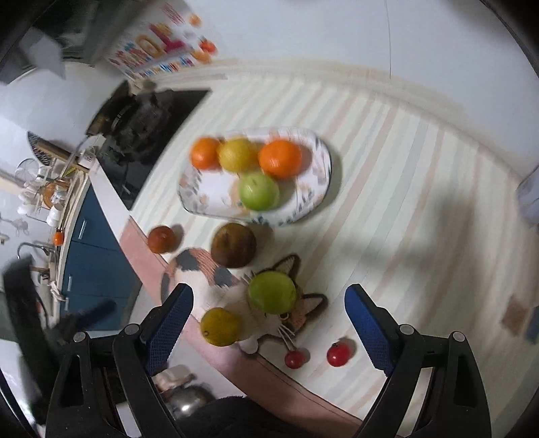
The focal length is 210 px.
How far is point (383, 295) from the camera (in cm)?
22.8
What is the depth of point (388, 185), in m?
0.26
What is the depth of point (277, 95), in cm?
37.7
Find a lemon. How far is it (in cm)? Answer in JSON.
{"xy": [219, 326], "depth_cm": 24.7}
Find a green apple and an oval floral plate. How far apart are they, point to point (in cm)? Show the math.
Green apple: pixel (259, 190), depth ~ 25.8 cm
Oval floral plate: pixel (208, 192), depth ~ 36.1 cm
Difference in the image plane ~ 9.7 cm
Depth difference = 36.1 - 25.8 = 10.3 cm
Total distance = sqrt(difference in the image plane**2 + depth difference**2) = sqrt(9.7**2 + 10.3**2) = 14.1 cm
